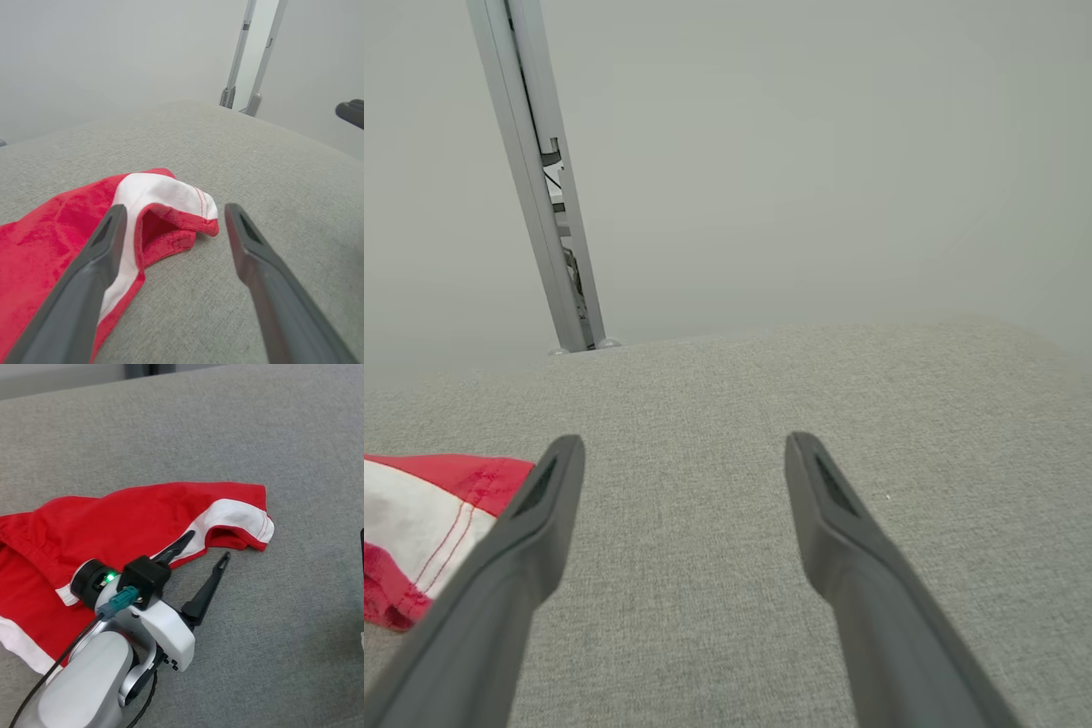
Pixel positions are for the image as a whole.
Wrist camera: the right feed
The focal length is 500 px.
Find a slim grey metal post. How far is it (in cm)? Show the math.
Pixel: (537, 172)
Edges: (513, 179), (572, 166)
Apparent size = sqrt((572 - 513)^2 + (179 - 166)^2) = 60 px
Actual size: about 7.1 cm
Distance from the camera = focal length * actual size / apparent size = 500 * 7.1 / 60 = 59.2 cm
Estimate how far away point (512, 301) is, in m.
0.672
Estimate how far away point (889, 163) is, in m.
0.610
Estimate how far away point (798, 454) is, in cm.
9.7
